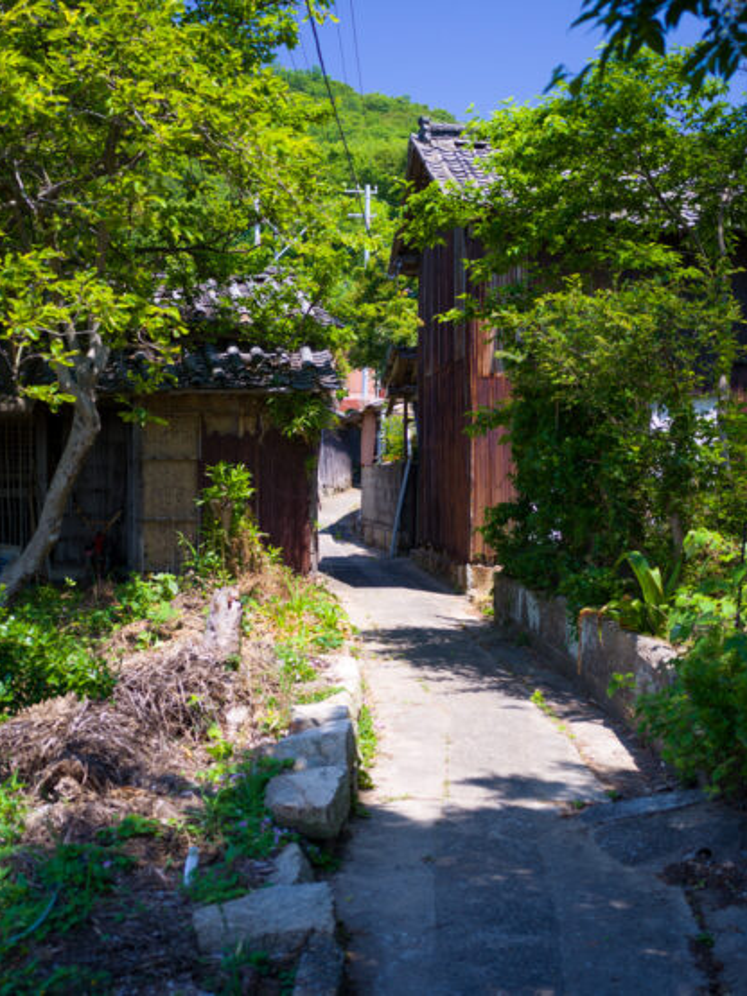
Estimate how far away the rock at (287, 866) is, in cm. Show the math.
Edges: (268, 876), (313, 876)
True size ≈ 20.4 cm
Apparent size = 313 − 268 = 45 px
Focal length ≈ 970 px
Depth = focal length × true size ÷ apparent size = 970 × 20.4 ÷ 45 = 439.7 cm
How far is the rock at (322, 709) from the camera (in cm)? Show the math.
Edges: (290, 722), (354, 705)
True size ≈ 41.6 cm
Apparent size = √((354 − 290)² + (722 − 705)²) = 66 px
Depth = focal length × true size ÷ apparent size = 970 × 41.6 ÷ 66 = 611.4 cm
